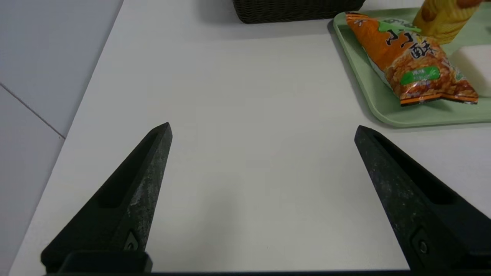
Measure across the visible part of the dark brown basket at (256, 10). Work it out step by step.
True size ≈ 20.1 cm
Edge pixels: (236, 11), (342, 11)
Size in the image = 342 − 236 = 106 px
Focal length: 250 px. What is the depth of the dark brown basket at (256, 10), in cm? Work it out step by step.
Distance from the camera = focal length × true size / size in the image = 250 × 20.1 / 106 = 47.4 cm
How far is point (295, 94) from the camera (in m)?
0.366
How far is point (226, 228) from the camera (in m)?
0.263
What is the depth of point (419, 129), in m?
0.321
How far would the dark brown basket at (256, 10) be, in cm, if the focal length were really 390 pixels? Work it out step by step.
Distance from the camera = focal length × true size / size in the image = 390 × 20.1 / 106 = 74.0 cm
